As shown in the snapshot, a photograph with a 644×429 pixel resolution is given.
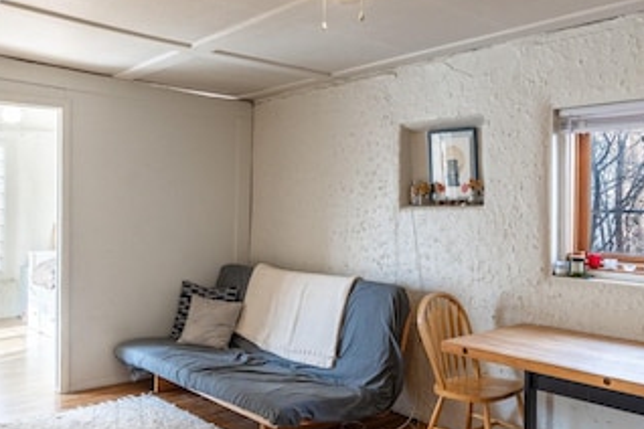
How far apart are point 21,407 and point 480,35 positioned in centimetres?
370

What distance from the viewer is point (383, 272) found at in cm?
408

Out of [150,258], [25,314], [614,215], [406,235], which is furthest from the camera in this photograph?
[25,314]

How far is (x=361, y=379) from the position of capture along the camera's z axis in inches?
141

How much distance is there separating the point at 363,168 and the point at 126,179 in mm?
1829

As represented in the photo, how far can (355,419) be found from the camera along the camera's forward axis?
334cm

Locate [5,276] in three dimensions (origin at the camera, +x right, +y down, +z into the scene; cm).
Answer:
(-365, 71, 678)

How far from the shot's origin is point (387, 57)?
147 inches

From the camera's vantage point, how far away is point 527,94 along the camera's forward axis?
3.27 meters

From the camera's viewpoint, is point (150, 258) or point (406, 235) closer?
point (406, 235)

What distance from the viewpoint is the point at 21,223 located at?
6.90 m

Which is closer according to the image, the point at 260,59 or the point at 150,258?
the point at 260,59

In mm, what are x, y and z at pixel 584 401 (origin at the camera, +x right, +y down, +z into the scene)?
(1254, 896, 2882)

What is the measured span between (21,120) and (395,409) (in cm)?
513

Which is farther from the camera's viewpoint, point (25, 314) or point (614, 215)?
point (25, 314)

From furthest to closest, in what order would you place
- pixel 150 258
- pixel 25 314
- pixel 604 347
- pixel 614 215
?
pixel 25 314, pixel 150 258, pixel 614 215, pixel 604 347

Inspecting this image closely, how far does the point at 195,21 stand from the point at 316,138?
67.2 inches

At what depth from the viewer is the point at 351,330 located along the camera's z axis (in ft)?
12.5

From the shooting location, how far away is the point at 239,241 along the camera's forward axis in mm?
5233

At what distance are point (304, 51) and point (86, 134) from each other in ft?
5.95

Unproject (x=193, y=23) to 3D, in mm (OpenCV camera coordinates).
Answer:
(-675, -1002, 3084)

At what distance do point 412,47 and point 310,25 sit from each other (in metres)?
0.71

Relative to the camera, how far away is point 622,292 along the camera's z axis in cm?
293
